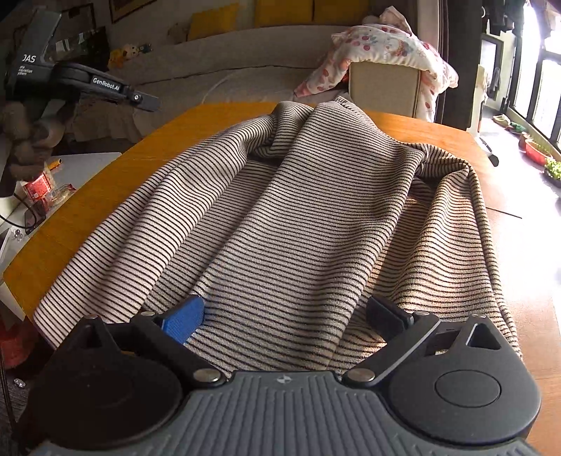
Input: Is there a striped garment in this image?
Output: yes
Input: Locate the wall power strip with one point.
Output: There isn't a wall power strip in this view.
Input: What distance is pixel x=490, y=304 from the camera at?
Output: 126 millimetres
Input: Tell me how far into the scene pixel x=224, y=156 sits, measured from the camera.
Output: 229 millimetres
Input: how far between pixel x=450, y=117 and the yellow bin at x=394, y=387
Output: I can't see the yellow bin here.
